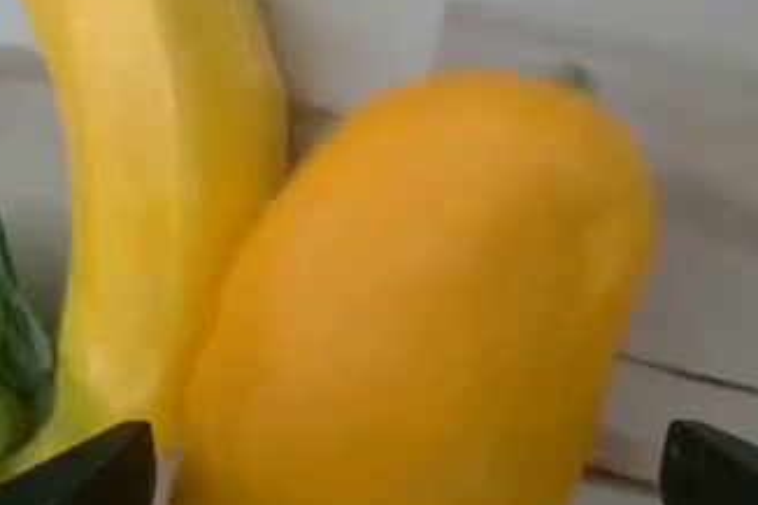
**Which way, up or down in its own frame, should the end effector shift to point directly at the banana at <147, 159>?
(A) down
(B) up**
B

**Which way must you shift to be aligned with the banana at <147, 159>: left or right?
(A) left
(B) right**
A

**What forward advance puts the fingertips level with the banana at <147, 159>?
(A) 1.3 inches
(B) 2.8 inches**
A

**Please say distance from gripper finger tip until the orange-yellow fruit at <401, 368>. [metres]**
0.017 metres

